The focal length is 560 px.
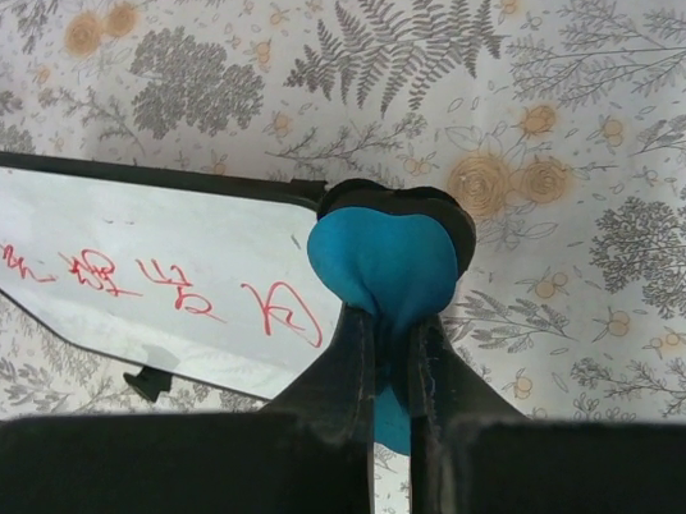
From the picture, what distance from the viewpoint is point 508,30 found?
0.35 m

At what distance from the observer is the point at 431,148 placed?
1.193 ft

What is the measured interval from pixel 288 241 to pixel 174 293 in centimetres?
10.7

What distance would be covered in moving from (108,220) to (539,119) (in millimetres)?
251

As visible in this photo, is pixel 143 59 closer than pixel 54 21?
Yes

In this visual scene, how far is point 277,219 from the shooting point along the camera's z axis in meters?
0.19

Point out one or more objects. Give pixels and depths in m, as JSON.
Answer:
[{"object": "blue eraser", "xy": [387, 258], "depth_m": 0.123}]

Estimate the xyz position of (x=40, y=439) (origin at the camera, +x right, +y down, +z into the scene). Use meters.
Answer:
(-0.018, 0.011, 0.036)

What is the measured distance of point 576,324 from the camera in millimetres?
323

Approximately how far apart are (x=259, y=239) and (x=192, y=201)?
27 mm

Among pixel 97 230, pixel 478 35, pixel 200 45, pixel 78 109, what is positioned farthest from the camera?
pixel 78 109

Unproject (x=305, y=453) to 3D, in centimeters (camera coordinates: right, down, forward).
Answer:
(-0.3, 1.4, 4.0)

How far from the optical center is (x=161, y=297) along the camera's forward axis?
0.962ft

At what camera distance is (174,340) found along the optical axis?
34.4 cm

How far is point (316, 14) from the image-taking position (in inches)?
15.82

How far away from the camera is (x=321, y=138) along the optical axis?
15.58 inches

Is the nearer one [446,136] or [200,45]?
[446,136]

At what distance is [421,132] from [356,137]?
0.154 ft
